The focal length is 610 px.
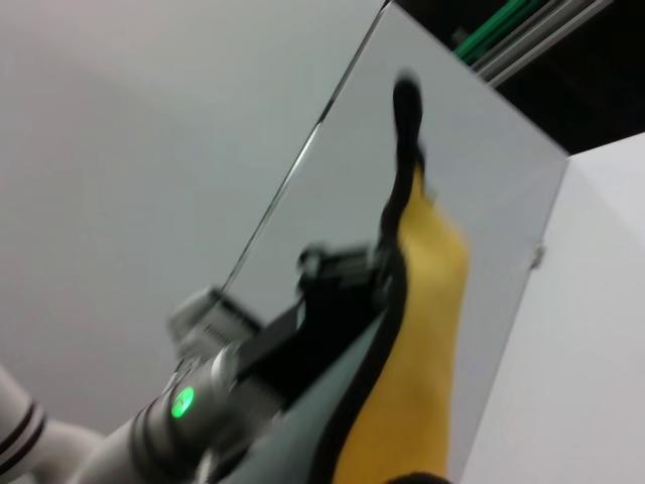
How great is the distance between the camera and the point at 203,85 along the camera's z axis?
29.35 inches

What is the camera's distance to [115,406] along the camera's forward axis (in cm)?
62.5

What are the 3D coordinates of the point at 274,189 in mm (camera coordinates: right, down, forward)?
(-69, -69, 765)

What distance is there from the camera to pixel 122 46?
706 millimetres

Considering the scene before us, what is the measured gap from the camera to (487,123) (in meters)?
0.97

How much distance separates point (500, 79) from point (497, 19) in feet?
0.80

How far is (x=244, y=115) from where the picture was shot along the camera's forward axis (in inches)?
30.11

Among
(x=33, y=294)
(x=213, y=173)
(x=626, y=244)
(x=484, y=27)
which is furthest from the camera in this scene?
(x=484, y=27)

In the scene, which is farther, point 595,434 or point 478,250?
point 478,250

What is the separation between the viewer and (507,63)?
2.51 meters

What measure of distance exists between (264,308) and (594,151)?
2.114 feet

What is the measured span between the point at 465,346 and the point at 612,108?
2248 millimetres

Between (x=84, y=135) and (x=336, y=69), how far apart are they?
1.162ft

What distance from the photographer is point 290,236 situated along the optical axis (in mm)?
763

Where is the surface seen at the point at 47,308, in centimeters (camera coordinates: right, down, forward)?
(-28.0, 6.3, 61.2)

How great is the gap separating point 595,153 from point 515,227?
7.78 inches

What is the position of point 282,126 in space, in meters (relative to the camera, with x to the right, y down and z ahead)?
(-0.060, -0.152, 0.790)

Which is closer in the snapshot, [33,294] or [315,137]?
[33,294]

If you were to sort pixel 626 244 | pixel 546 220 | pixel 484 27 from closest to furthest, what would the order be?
pixel 626 244 < pixel 546 220 < pixel 484 27

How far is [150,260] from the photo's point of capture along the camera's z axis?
670mm

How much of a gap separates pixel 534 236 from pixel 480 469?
380mm

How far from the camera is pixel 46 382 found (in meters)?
0.60
